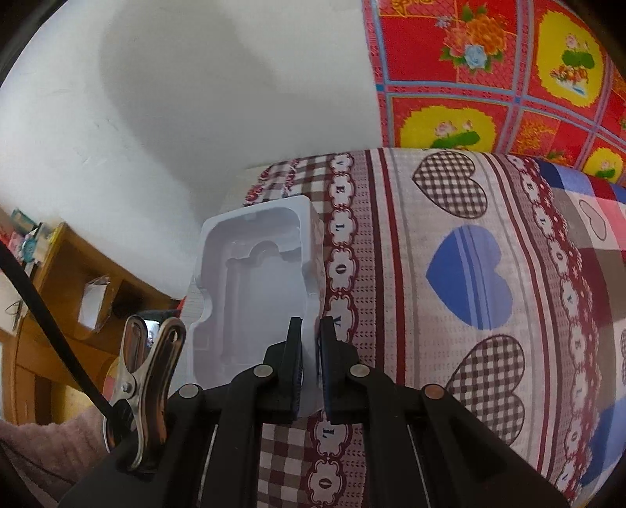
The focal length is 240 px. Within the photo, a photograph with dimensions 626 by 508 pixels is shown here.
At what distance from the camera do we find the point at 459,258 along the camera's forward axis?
0.519ft

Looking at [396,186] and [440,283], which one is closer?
[440,283]

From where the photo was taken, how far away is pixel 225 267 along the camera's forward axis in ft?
0.525

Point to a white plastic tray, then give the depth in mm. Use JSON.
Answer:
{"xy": [250, 289], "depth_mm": 159}

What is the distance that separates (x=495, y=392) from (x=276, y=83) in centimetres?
31.0

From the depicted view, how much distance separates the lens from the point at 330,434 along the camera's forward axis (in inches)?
5.00

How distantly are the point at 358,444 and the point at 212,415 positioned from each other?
104mm

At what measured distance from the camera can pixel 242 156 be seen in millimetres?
277

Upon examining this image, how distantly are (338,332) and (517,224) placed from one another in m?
0.179

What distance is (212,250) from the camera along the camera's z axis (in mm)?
150

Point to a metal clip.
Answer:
(148, 375)

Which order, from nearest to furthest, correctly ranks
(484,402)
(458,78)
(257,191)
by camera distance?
(484,402) < (458,78) < (257,191)

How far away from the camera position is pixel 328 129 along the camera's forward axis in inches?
9.05

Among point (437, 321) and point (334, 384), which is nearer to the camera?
point (334, 384)

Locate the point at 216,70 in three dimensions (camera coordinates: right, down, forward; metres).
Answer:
(-0.097, -0.192, 0.169)

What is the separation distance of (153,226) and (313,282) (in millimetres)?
517

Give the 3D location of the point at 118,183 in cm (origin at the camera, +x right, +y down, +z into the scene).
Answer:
(-37.7, -15.2, 33.4)

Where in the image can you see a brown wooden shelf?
(58, 273)

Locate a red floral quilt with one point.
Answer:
(488, 70)

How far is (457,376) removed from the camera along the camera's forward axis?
0.122 m

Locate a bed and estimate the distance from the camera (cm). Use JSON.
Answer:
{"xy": [469, 254], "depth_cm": 15.7}

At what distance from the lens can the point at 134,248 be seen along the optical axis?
0.607 meters
